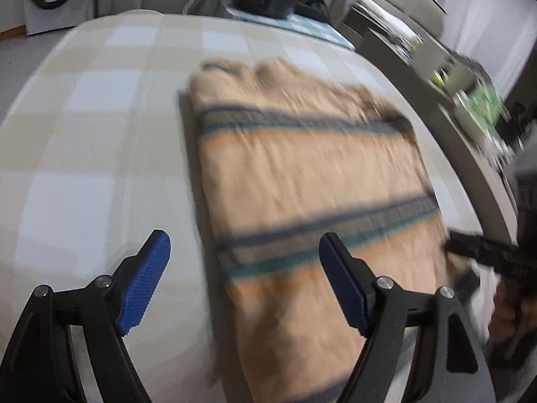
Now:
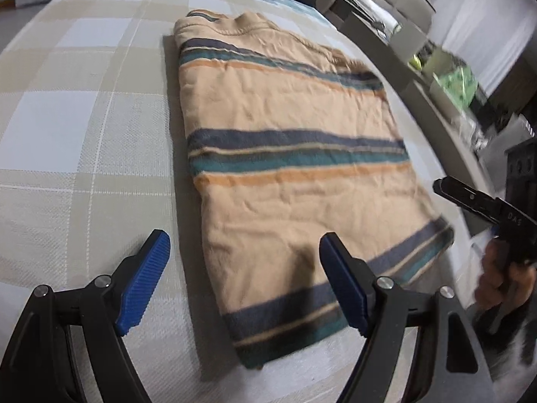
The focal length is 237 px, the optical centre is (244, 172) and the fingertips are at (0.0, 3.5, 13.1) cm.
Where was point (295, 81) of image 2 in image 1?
[325, 144]
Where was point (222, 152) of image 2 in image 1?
[252, 253]
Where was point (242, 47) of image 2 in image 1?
[265, 105]
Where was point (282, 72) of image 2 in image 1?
[311, 134]
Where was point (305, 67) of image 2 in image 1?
[334, 121]
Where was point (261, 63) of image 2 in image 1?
[288, 128]
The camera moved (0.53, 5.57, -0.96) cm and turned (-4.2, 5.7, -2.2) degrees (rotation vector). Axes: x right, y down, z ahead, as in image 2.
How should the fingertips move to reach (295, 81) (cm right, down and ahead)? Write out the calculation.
Same point in image 1: (325, 144)
Lens distortion: too large to triangulate
Estimated depth ≈ 23.8 cm
Right of the camera ≈ 5.4 cm
Down from the camera ≈ -9.8 cm
From the fingertips = (right, down, depth) - fingertips = (5.4, -9.8, 23.8) - (0.0, 3.5, 13.1) = (5.4, -13.3, 10.7) cm
Would closing now pinch that exact spot? no
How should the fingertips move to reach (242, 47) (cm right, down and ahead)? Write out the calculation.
Same point in image 1: (265, 105)
Lens distortion: too large to triangulate
Estimated depth ≈ 24.0 cm
Right of the camera ≈ -0.2 cm
Down from the camera ≈ -14.0 cm
From the fingertips = (right, down, depth) - fingertips = (-0.2, -14.0, 24.0) - (0.0, 3.5, 13.1) = (-0.2, -17.5, 10.9) cm
Would closing now pinch that exact spot? no
